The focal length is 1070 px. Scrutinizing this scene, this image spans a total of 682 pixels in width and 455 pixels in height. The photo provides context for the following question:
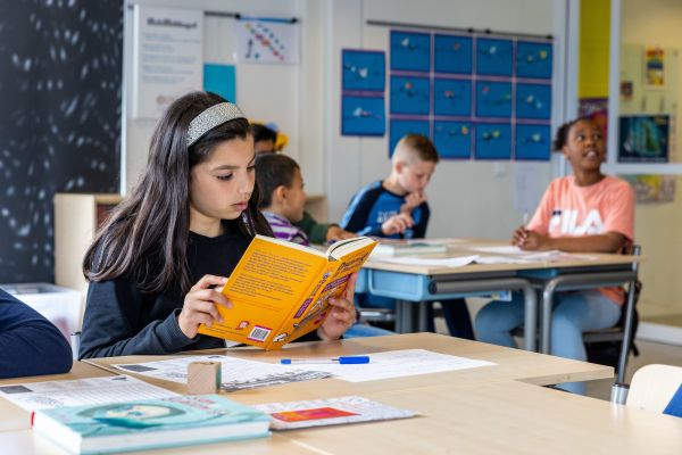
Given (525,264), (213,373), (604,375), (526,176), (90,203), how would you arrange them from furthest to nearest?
(526,176)
(90,203)
(525,264)
(604,375)
(213,373)

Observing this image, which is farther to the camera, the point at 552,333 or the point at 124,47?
the point at 124,47

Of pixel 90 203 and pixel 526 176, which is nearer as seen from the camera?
pixel 90 203

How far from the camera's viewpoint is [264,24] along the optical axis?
6.11 meters

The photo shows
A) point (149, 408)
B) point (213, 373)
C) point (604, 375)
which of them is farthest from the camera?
point (604, 375)

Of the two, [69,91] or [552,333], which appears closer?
[552,333]

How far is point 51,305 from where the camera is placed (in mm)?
5145

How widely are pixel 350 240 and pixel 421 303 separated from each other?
2.30m

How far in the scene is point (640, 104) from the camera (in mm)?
6699

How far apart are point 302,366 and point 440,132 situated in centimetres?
492

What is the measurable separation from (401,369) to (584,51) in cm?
562

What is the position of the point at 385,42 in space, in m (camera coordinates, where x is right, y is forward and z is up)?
(0.28, 6.59, 1.14)

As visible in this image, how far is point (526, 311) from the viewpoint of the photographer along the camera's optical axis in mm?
4234

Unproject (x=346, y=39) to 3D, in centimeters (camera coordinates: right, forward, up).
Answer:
(3, 639, 112)

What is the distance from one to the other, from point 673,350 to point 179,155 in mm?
4610

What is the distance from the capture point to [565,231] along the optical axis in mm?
4887

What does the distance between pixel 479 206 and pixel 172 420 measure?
226 inches

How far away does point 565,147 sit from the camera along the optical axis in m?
4.91

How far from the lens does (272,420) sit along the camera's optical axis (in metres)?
1.52

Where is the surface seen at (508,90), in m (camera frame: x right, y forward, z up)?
(1.11, 7.10, 0.91)

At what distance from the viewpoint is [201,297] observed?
2.07 meters

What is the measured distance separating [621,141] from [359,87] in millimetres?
1738

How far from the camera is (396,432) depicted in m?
1.50
